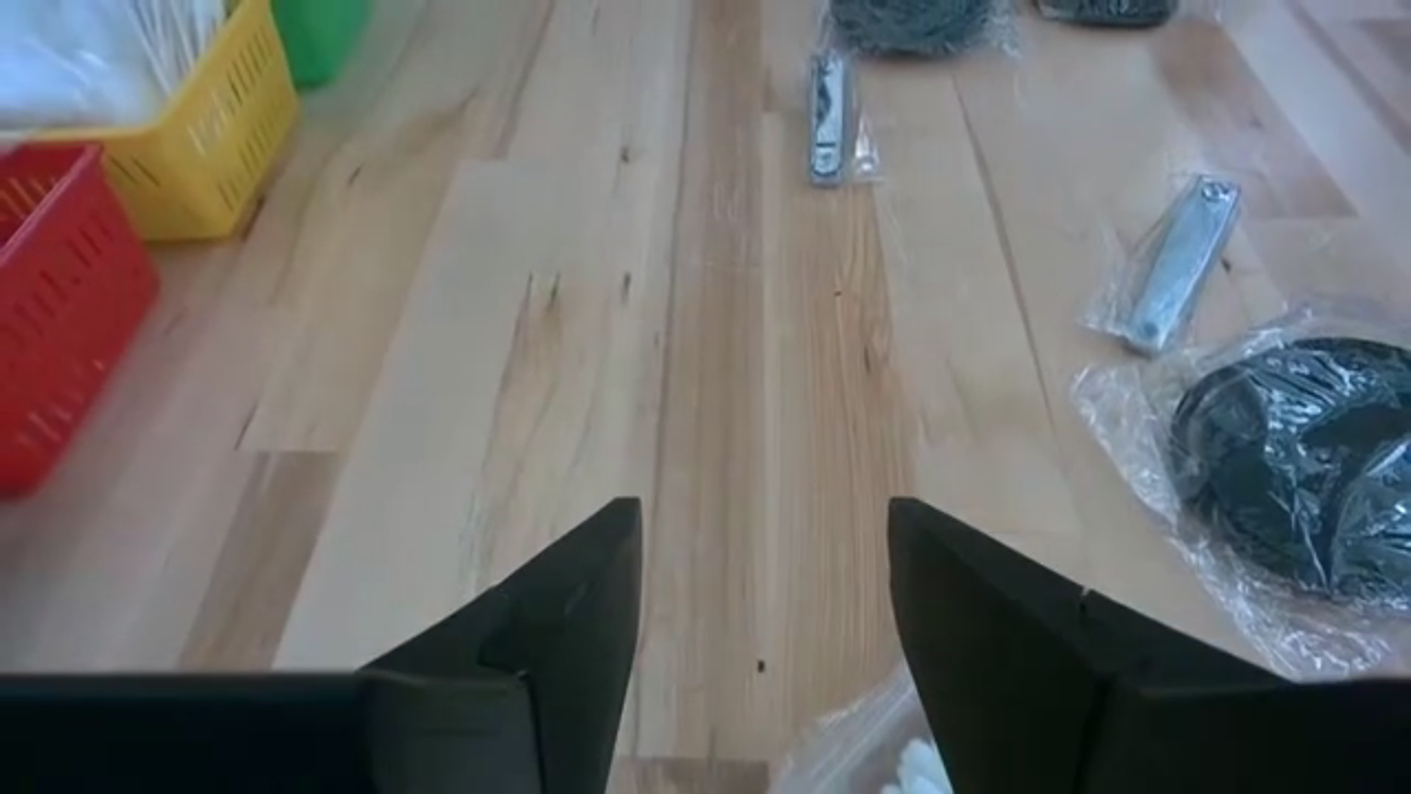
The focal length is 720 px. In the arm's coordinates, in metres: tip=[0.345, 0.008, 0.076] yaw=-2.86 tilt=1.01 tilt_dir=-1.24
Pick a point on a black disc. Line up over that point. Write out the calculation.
Black disc: at (1290, 426)
Going straight down, the gripper lands at: (779, 693)
Gap right in the image ≈ 0.144 m
Gap up in the image ≈ 0.061 m
Image right, in the arm's axes = (cos(yaw), sin(yaw)) = (cos(-2.86), sin(-2.86)) = (-0.961, -0.278)
Image up, in the arm's axes = (-sin(yaw), cos(yaw)) = (0.278, -0.961)
Move = gap right × image right + gap up × image up = 0.144 × (-0.961, -0.278) + 0.061 × (0.278, -0.961) = (-0.121, -0.099) m
Target = tip + move = (0.345, 0.008) + (-0.121, -0.099) = (0.224, -0.091) m
Distance to move = √((-0.121)² + (-0.099)²) = 0.156 m
Already lined up (within 0.02 m)? 0.156 ≥ 0.02, so no
